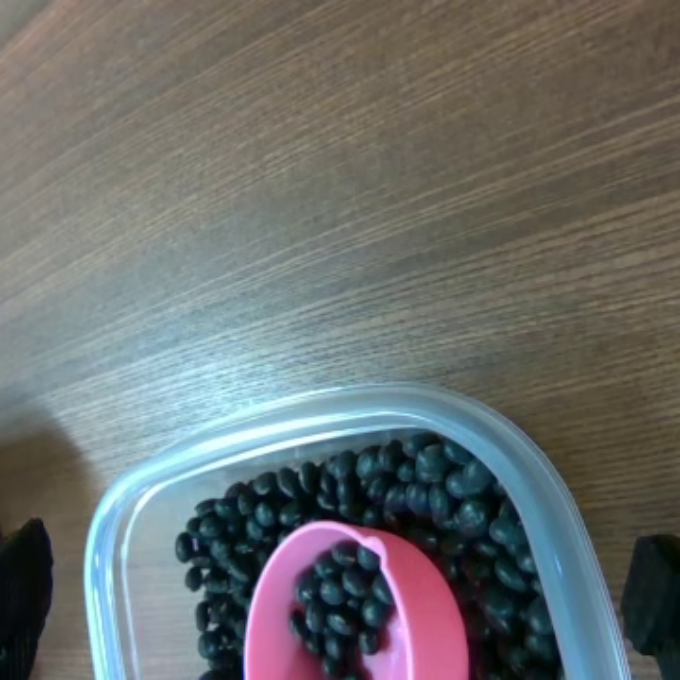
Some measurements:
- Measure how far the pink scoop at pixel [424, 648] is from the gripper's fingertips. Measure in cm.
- 7.8 centimetres
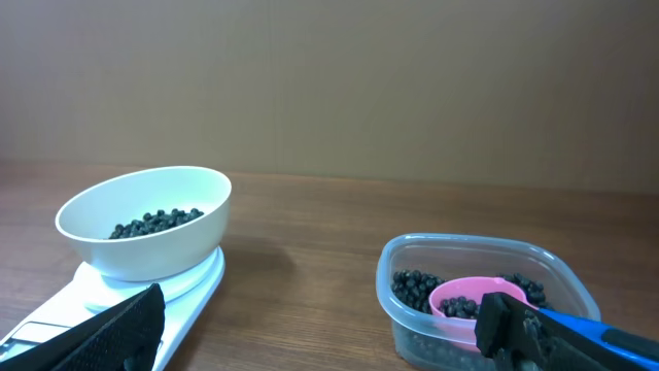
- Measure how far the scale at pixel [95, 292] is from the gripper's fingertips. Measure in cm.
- 32.5 centimetres
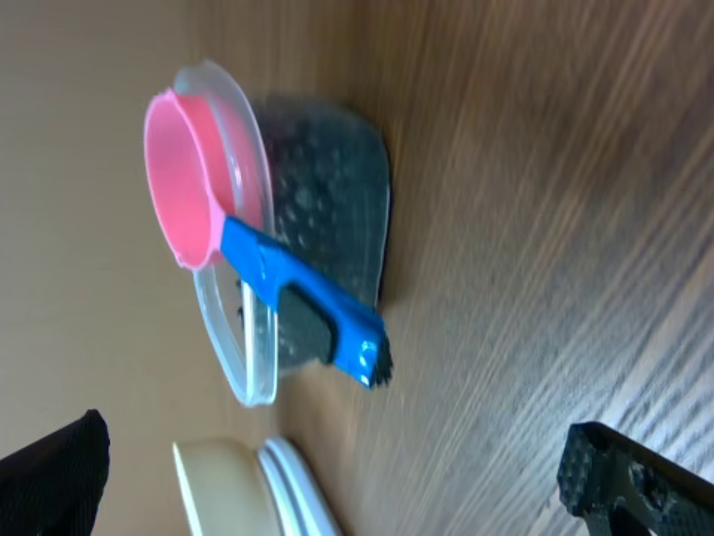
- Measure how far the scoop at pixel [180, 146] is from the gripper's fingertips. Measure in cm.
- 17.4 centimetres
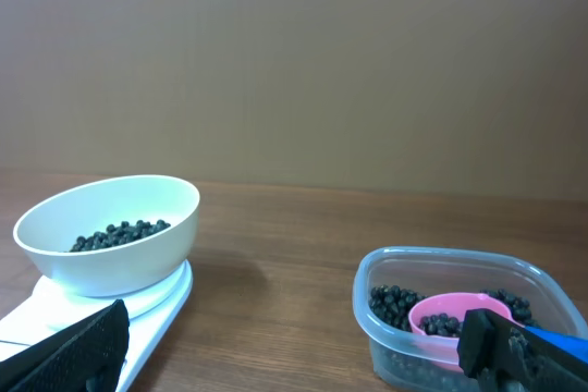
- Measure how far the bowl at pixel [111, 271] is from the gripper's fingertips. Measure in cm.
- 25.7 centimetres
